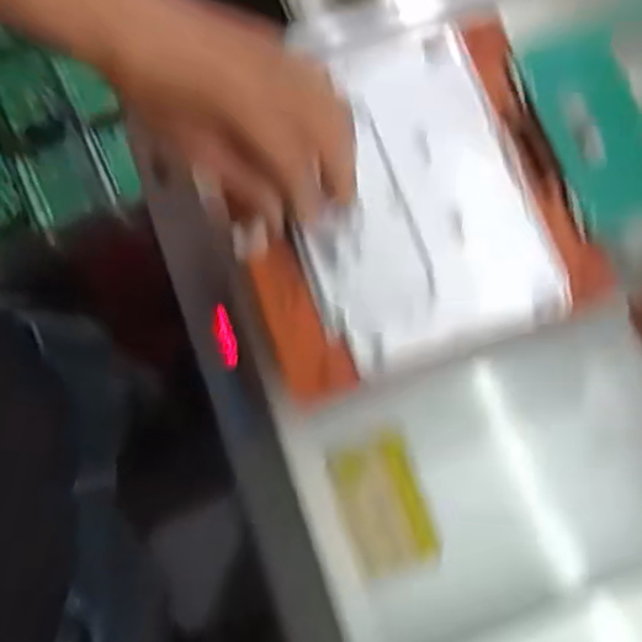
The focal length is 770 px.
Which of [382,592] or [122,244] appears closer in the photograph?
[382,592]

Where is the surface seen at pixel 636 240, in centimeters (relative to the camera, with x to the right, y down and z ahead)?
(19.4, -4.9, 46.4)

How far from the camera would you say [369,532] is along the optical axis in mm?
470

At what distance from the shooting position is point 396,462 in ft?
1.573

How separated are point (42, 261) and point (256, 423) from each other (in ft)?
1.660

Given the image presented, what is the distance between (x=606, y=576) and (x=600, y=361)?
13.1 centimetres

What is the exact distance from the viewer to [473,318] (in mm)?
430

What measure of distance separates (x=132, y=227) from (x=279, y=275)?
0.520 meters

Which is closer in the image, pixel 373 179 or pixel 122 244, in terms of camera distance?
pixel 373 179

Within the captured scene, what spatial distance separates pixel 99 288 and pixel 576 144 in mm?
617

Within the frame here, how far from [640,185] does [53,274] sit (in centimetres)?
68.0

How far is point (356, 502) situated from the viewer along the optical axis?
1.551 feet

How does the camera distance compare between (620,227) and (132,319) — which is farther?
(132,319)

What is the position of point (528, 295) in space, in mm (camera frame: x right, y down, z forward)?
(117, -14, 426)

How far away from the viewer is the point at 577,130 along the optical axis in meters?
0.471

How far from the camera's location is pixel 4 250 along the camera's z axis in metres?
0.898

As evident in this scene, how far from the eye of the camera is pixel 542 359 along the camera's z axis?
487mm

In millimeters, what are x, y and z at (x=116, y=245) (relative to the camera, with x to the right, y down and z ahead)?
(-240, -88, 915)

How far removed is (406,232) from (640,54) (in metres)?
0.208

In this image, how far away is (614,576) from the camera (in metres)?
0.451

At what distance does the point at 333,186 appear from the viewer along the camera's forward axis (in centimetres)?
43.5
